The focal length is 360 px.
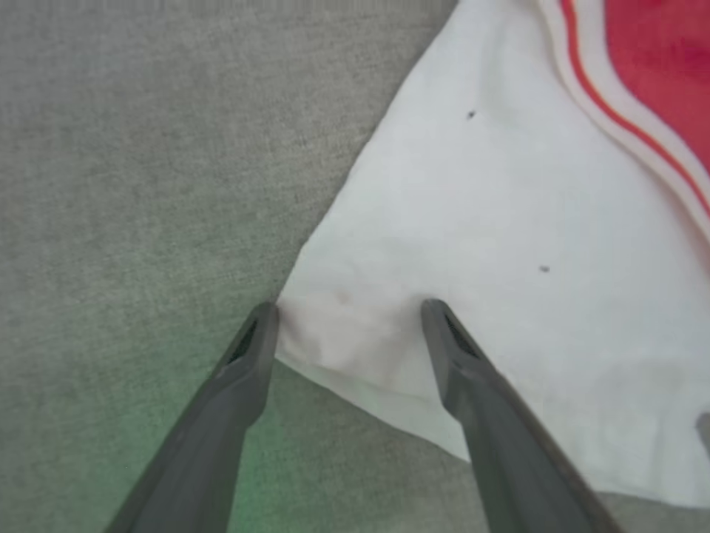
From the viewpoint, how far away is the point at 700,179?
120 millimetres

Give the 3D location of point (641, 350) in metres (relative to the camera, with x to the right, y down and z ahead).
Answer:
(0.091, 0.027, 0.115)

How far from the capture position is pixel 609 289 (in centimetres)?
11.7

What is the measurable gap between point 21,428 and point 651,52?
23.8 cm

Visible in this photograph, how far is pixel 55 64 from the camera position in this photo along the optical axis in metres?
0.117

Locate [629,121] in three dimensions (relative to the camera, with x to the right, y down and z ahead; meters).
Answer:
(0.093, -0.049, 0.120)

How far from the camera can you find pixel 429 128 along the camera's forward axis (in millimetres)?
117

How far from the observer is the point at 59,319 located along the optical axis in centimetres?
10.8

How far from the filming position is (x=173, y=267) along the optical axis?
11.2 centimetres

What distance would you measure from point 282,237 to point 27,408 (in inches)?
3.59

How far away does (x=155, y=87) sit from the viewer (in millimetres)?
120

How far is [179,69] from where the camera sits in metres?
0.121

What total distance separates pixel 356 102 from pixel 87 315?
0.357ft

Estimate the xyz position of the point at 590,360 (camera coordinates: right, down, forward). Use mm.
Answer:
(73, 30, 114)

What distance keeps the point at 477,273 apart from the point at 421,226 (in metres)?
0.023

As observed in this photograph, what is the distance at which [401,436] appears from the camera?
0.360ft

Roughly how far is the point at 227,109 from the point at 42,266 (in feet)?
0.252

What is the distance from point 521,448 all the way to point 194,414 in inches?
2.28
